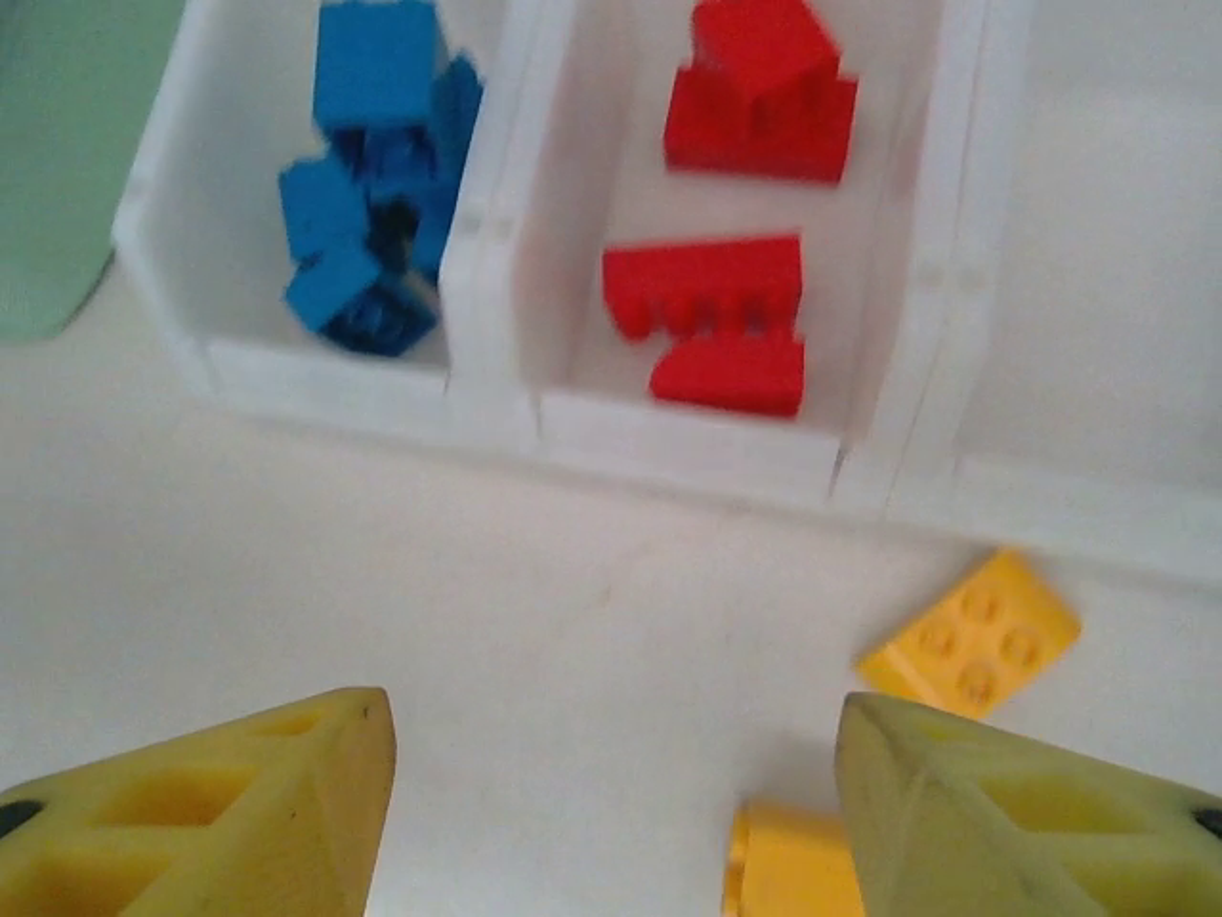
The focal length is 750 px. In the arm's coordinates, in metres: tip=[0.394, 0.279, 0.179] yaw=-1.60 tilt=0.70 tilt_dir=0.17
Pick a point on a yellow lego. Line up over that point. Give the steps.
Yellow lego: pixel (791, 860)
Going straight down, the gripper lands at: (691, 662)
Gap right in the picture ≈ 0.029 m
Gap up in the picture ≈ -0.051 m
Picture right, in the arm's axes = (cos(yaw), sin(yaw)) = (cos(-1.60), sin(-1.60)) = (-0.029, -1.000)
Picture up, in the arm's axes = (-sin(yaw), cos(yaw)) = (1.000, -0.029)
Move = gap right × picture right + gap up × picture up = 0.029 × (-0.029, -1.000) + (-0.051) × (1.000, -0.029) = (-0.052, -0.028) m
New position = tip + move = (0.394, 0.279) + (-0.052, -0.028) = (0.342, 0.251) m
Length of the move = √((-0.052)² + (-0.028)²) = 0.059 m
Lined up already (within 0.02 m)? 0.059 ≥ 0.02, so no
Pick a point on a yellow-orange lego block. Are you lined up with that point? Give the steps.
Yellow-orange lego block: pixel (1003, 625)
Going straight down, the gripper lands at: (691, 662)
Gap right in the picture ≈ 0.092 m
Gap up in the picture ≈ 0.013 m
Picture right, in the arm's axes = (cos(yaw), sin(yaw)) = (cos(-1.60), sin(-1.60)) = (-0.029, -1.000)
Picture up, in the arm's axes = (-sin(yaw), cos(yaw)) = (1.000, -0.029)
Move = gap right × picture right + gap up × picture up = 0.092 × (-0.029, -1.000) + 0.013 × (1.000, -0.029) = (0.010, -0.092) m
New position = tip + move = (0.394, 0.279) + (0.010, -0.092) = (0.404, 0.187) m
Length of the move = √(0.010² + (-0.092)²) = 0.093 m
Lined up (within 0.02 m)? 0.093 ≥ 0.02, so no
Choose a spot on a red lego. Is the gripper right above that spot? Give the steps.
Red lego: pixel (736, 285)
Going straight down, the gripper lands at: (691, 662)
Gap right in the picture ≈ 0.018 m
Gap up in the picture ≈ 0.117 m
Picture right, in the arm's axes = (cos(yaw), sin(yaw)) = (cos(-1.60), sin(-1.60)) = (-0.029, -1.000)
Picture up, in the arm's axes = (-sin(yaw), cos(yaw)) = (1.000, -0.029)
Move = gap right × picture right + gap up × picture up = 0.018 × (-0.029, -1.000) + 0.117 × (1.000, -0.029) = (0.116, -0.021) m
New position = tip + move = (0.394, 0.279) + (0.116, -0.021) = (0.510, 0.258) m
Length of the move = √(0.116² + (-0.021)²) = 0.118 m
Lined up (within 0.02 m)? 0.118 ≥ 0.02, so no
